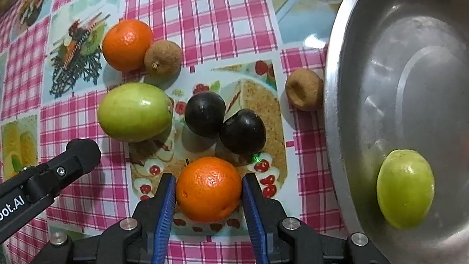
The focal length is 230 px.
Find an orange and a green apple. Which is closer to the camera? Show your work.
Orange: pixel (208, 189), depth ≈ 11.1 cm
Green apple: pixel (134, 111), depth ≈ 13.6 cm
Depths: 11.1 < 13.6
Closer to the camera: orange
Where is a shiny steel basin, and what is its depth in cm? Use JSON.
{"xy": [401, 65], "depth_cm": 11.9}
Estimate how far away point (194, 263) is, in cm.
14.7
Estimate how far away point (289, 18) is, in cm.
14.7
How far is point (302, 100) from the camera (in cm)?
12.2
